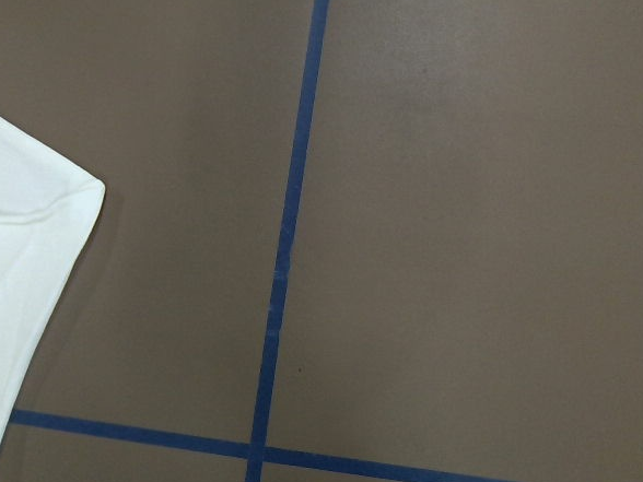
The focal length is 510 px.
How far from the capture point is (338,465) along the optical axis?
13.03 inches

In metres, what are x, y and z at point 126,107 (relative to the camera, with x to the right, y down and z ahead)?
(-0.134, -0.092, 0.346)

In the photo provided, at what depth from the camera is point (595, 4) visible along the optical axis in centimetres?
33.4

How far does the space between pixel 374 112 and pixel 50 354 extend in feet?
0.895

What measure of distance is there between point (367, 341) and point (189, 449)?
137 millimetres

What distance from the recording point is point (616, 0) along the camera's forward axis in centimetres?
33.3

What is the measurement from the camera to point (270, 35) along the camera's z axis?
1.126 feet

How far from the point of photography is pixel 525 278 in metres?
0.329

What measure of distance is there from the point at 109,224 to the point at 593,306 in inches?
12.78

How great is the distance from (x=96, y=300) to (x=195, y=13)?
0.679 feet

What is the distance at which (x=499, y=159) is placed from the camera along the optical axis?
0.333 meters

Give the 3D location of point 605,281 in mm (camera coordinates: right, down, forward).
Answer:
(184, 26, 327)

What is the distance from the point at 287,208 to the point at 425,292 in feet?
0.352

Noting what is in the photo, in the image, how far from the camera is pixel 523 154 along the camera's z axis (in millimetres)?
332

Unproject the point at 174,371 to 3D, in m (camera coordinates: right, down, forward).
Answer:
(-0.098, 0.086, 0.338)

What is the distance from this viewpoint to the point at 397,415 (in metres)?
0.330

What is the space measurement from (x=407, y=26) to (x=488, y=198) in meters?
0.128

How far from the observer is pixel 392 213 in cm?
33.5
